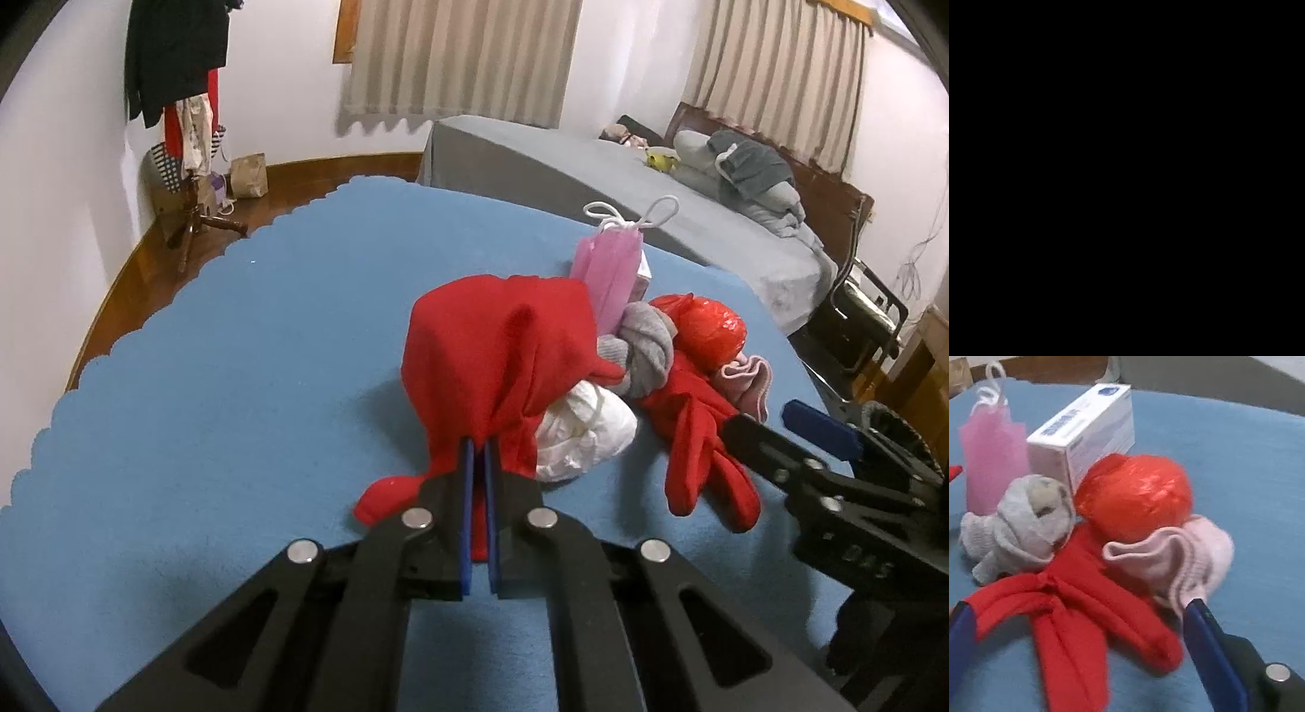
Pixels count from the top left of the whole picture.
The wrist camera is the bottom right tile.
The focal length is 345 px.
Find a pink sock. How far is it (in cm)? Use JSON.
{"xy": [1186, 563], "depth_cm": 13.6}
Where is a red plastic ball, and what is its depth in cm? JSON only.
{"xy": [1136, 496], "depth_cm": 15.6}
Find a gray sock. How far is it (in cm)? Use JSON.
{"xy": [1018, 524], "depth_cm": 17.0}
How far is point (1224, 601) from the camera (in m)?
0.164
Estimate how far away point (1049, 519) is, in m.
0.177
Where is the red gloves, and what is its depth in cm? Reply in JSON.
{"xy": [1074, 636], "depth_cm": 14.4}
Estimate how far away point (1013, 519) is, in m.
0.170
